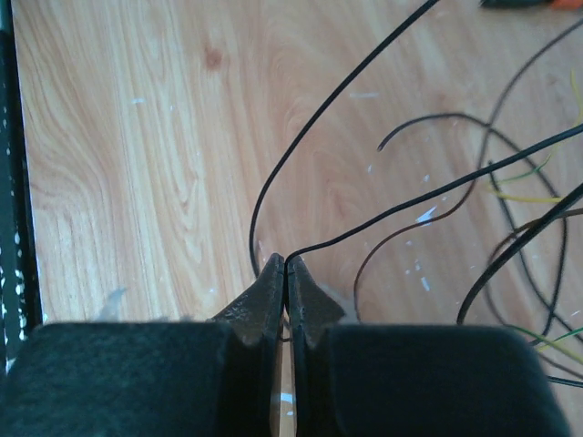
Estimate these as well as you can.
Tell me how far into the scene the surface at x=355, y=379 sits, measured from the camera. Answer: Around 31 mm
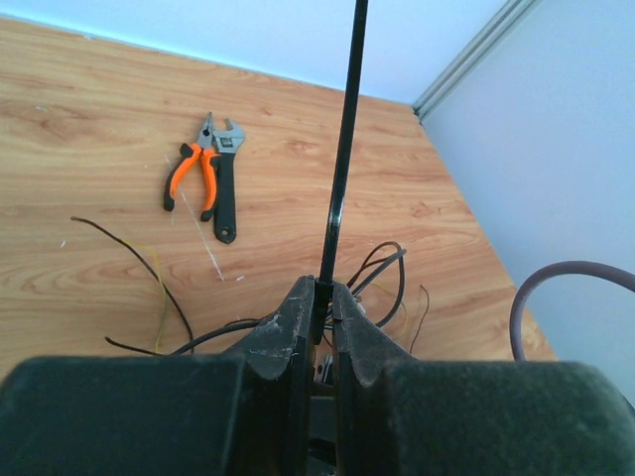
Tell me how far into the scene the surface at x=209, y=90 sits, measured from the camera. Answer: Around 546 mm
